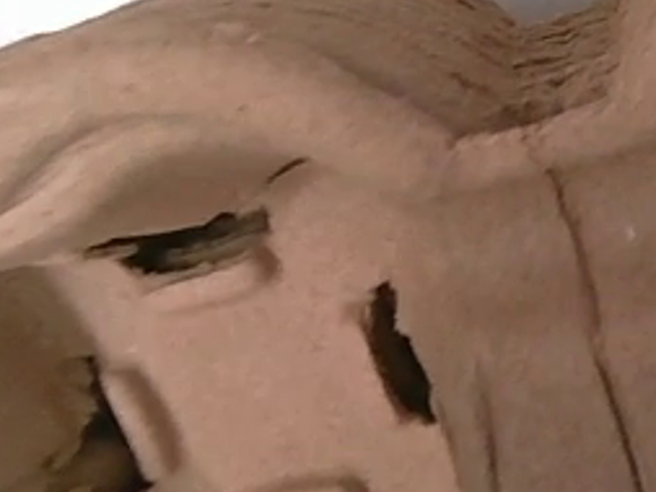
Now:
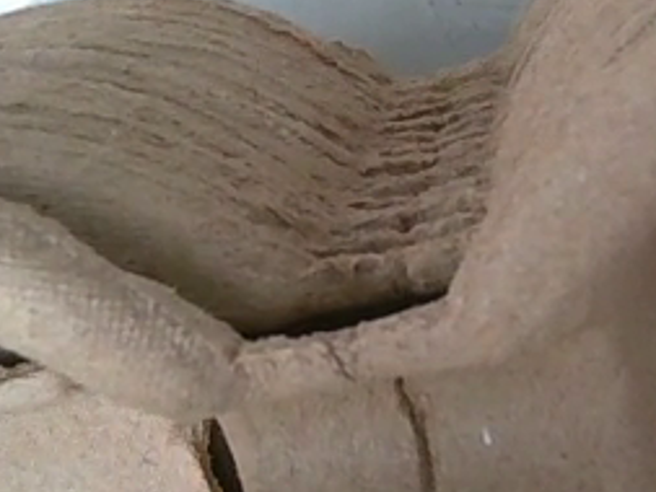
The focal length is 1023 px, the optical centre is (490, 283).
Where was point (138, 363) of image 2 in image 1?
[393, 141]
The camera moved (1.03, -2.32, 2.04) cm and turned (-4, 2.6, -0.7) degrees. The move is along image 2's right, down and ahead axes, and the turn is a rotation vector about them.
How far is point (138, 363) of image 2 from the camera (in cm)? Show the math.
Same point in image 1: (393, 141)
Lens distortion: small
Corrected for the turn = (393, 141) rotated by (4, -2.6, 0.7) degrees = (347, 65)
Parallax in y = 65 - 363 = -298 px
Pixels from centre = 65 - 283 = -218 px
Depth = (focal length · move down - pixels from centre · move ahead) / parallax = (1023 · (-2.32) - (-218) · 2.04) / (-298) = (-2373.36 - (-444.72)) / (-298) = -1928.64 / (-298) = 6.5 cm
